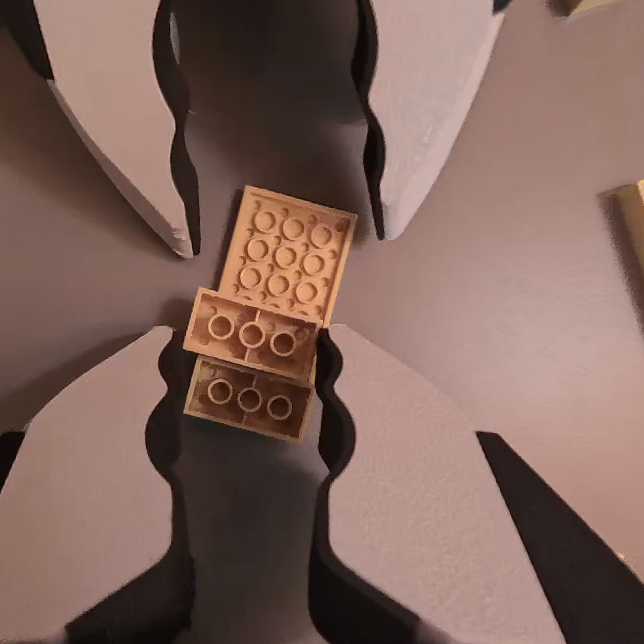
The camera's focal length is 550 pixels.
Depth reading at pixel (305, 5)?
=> I'd say 166mm.
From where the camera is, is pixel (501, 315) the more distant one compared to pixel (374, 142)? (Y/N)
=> Y
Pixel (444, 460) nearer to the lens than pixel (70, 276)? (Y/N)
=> Y
